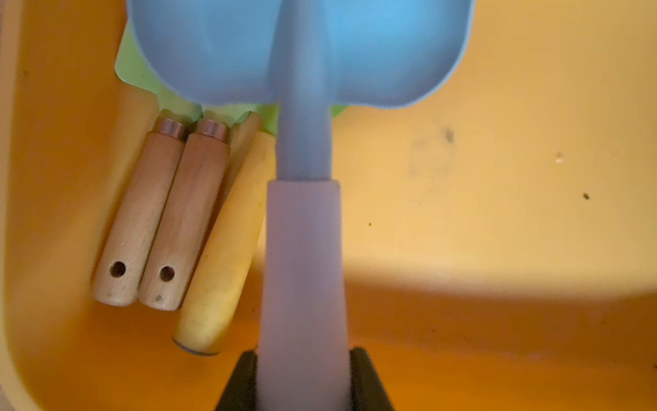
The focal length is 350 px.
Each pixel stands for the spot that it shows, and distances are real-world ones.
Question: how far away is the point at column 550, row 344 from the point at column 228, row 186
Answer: 182 mm.

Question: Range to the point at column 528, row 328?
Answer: 197 mm.

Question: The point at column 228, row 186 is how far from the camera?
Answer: 170 mm.

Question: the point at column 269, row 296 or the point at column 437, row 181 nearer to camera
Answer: The point at column 269, row 296.

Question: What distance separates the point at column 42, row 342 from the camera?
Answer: 127 mm.

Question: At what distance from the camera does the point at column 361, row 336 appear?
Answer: 195 mm.

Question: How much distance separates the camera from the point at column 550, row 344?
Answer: 198 mm.

